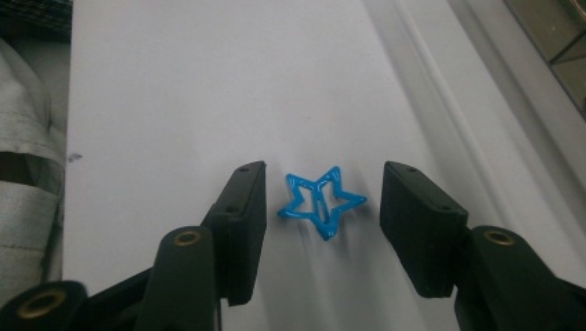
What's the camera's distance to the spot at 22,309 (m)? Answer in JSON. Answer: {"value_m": 0.048}
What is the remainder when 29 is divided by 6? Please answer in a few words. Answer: The remainder is 5.
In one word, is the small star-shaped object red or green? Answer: Blue
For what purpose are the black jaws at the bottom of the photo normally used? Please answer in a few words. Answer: Grasping and holding objects.
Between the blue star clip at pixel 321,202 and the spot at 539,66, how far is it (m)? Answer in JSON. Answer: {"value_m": 0.123}
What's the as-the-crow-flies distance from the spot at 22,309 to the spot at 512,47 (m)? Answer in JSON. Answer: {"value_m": 0.193}
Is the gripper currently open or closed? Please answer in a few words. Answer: The gripper is open.
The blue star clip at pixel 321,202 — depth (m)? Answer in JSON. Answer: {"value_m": 0.112}
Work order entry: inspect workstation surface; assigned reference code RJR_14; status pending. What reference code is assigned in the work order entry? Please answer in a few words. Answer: RJR_14
